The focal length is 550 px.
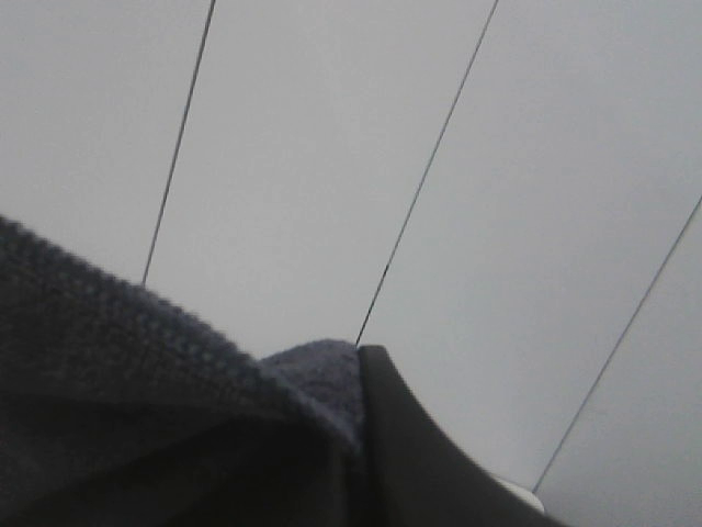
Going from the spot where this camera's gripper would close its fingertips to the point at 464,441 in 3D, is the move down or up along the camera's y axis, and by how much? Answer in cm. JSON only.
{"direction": "down", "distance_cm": 27.0}

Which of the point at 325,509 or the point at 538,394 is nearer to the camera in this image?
the point at 325,509

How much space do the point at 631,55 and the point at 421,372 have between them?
0.489 m

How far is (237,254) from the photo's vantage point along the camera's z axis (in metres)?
0.764

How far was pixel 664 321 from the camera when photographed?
74.5 cm

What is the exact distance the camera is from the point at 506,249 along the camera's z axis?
0.726 meters

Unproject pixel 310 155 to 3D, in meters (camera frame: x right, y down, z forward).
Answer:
(-0.051, -0.114, 0.701)

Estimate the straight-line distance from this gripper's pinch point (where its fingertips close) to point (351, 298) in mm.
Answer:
656

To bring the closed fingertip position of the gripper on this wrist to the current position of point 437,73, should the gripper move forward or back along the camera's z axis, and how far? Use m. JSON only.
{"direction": "forward", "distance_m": 0.533}

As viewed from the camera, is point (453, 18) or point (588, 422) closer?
point (453, 18)

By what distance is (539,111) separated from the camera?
65.8 cm

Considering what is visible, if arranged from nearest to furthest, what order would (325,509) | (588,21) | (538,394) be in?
(325,509) → (588,21) → (538,394)

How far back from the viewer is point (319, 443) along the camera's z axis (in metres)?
0.079

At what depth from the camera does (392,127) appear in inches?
26.81

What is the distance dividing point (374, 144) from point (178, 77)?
25.5cm

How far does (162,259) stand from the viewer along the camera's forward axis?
2.552ft

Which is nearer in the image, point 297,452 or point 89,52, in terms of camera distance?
point 297,452

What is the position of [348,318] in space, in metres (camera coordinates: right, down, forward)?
(-0.004, 0.107, 0.788)

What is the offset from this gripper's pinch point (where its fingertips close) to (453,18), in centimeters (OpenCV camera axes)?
(11.6, -28.9, 50.8)

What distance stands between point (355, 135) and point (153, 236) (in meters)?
0.312

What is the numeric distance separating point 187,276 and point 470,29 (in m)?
0.494

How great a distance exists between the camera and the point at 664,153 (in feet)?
2.169

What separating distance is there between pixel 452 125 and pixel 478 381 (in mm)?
375

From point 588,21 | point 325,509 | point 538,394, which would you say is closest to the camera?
point 325,509

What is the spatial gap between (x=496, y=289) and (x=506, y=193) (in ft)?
0.442

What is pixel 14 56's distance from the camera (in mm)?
694

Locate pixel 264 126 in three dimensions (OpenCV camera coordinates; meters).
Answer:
(-0.109, -0.149, 0.694)
